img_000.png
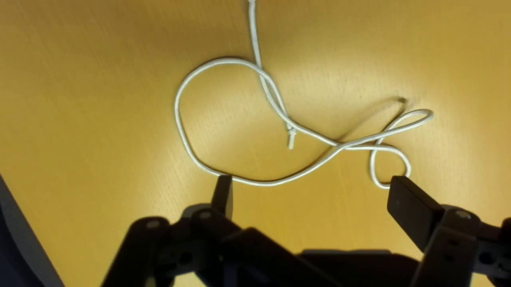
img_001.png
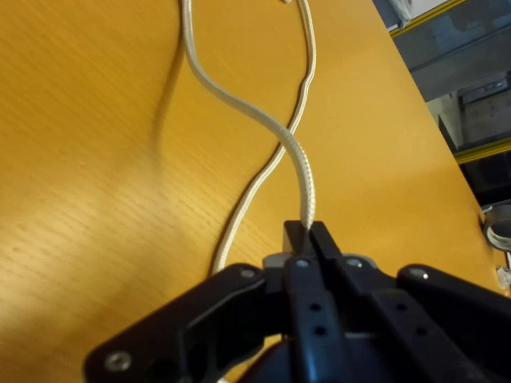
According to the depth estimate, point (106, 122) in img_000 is 0.373 m from the camera.
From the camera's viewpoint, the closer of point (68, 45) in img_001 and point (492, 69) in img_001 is point (68, 45) in img_001.
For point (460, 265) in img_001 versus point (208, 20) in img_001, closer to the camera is point (208, 20) in img_001.
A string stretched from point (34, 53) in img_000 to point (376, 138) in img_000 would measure 0.433 m.
